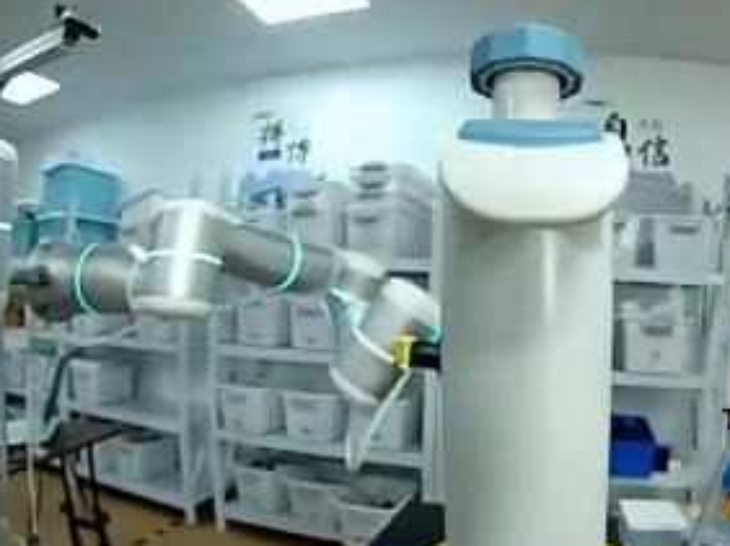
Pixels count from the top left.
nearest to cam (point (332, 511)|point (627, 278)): point (627, 278)
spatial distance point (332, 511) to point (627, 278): 1.6 meters
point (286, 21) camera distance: 2.7 meters
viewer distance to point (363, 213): 2.4 meters
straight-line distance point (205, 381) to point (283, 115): 1.6 meters
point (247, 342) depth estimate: 2.7 meters
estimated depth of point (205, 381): 3.0 meters
